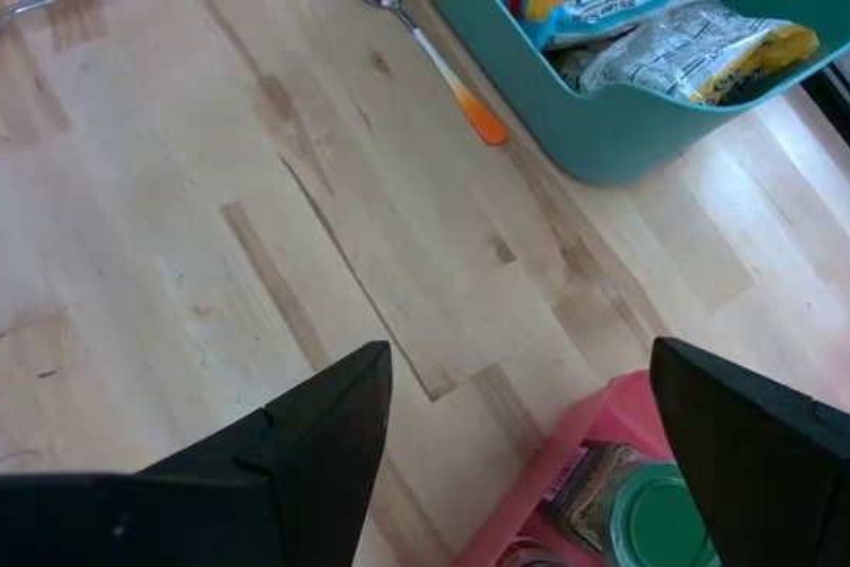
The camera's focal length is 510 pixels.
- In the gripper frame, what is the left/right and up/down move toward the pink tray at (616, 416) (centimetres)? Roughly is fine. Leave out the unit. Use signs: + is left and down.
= [-5, 10]
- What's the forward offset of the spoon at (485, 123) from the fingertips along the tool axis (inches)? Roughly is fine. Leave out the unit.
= 10
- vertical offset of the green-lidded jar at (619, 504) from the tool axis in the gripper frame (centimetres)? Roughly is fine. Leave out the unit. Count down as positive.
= 8
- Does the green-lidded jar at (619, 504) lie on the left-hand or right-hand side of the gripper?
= right
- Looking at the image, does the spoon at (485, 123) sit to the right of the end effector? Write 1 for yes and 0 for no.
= 0
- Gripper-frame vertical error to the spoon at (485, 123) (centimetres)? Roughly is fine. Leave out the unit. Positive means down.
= -3
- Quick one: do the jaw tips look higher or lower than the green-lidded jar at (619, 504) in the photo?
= higher
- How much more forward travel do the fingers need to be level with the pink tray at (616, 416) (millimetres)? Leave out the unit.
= 119
